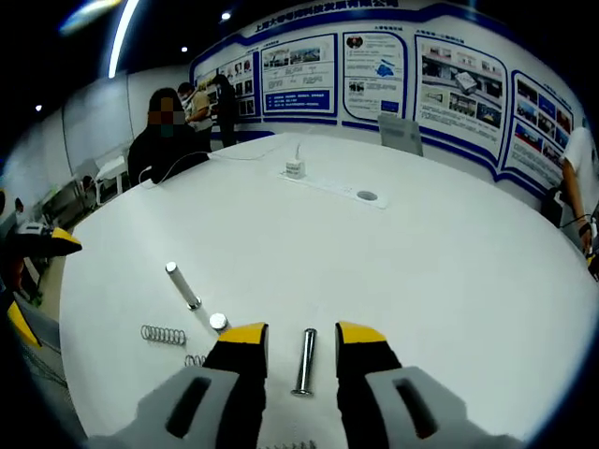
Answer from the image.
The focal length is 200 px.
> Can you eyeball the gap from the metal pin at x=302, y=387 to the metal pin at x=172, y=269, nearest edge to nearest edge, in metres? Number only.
0.108
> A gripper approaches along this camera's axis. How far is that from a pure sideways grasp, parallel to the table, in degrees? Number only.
34
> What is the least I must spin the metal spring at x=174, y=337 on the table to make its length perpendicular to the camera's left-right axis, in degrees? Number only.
84
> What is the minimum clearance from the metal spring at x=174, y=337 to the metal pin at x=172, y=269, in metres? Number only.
0.027
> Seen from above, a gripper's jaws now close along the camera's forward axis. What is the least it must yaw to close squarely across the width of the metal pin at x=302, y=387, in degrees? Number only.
84
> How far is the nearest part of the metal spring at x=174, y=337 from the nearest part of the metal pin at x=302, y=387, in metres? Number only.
0.106
